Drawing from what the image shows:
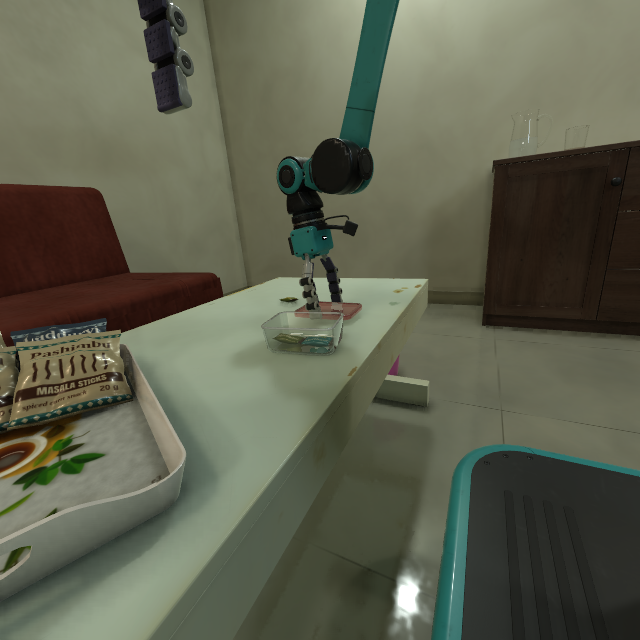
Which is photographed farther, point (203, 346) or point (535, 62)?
point (535, 62)

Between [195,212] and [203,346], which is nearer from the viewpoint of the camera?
[203,346]

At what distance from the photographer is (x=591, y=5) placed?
1.426 metres

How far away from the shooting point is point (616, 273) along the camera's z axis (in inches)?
53.36

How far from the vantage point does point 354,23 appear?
1.854 meters

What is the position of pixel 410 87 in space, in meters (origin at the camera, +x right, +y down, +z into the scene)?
(0.526, -1.351, 1.829)

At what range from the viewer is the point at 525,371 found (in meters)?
1.198

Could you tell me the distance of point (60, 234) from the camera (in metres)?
1.361

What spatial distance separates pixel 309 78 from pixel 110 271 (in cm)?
172.9

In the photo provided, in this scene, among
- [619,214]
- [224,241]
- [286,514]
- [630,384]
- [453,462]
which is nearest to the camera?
[286,514]

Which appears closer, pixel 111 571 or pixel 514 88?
pixel 111 571

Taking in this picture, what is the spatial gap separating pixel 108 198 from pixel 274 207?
43.72 inches

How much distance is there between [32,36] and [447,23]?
2009 mm

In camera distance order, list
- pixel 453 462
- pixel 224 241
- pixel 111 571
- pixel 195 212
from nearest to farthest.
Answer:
1. pixel 111 571
2. pixel 453 462
3. pixel 195 212
4. pixel 224 241

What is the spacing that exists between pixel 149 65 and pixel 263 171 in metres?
0.883

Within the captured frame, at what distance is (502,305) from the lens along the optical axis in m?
1.591

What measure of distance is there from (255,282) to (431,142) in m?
1.700

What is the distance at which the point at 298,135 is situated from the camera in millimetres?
2209

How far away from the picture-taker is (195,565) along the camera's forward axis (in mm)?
196

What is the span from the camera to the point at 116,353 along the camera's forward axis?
1.408 feet

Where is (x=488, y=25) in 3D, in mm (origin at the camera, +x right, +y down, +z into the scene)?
(856, -1496, 1599)

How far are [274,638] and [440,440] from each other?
58.6 cm

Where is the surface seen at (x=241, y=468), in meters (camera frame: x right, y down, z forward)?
(-0.067, 0.128, 0.271)
